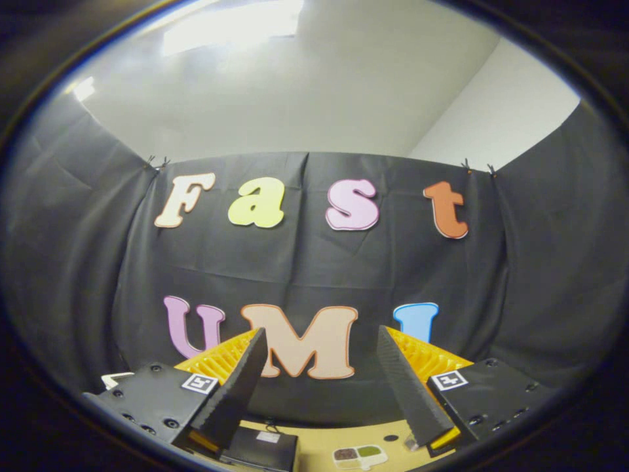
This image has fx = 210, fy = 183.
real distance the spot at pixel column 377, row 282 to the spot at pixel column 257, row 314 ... 38.6 cm
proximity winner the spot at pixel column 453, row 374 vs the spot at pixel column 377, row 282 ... the spot at pixel column 453, row 374
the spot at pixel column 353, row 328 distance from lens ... 57.0 cm
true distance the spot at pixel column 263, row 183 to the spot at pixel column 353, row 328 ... 68.8 cm
